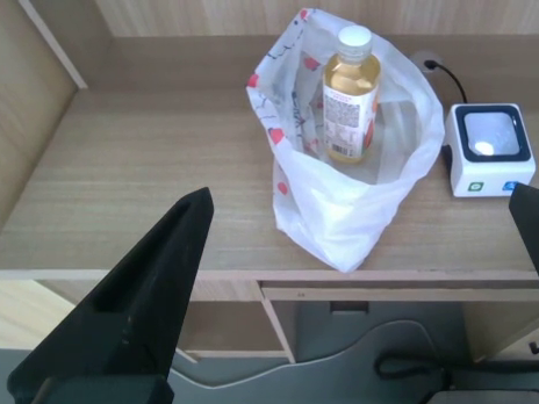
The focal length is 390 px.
Prompt: What does the bottle measure across? Report lengths in m. Number only.
Response: 0.062

Prompt: In this image, which is closer: the bag or the white label?
Response: bag

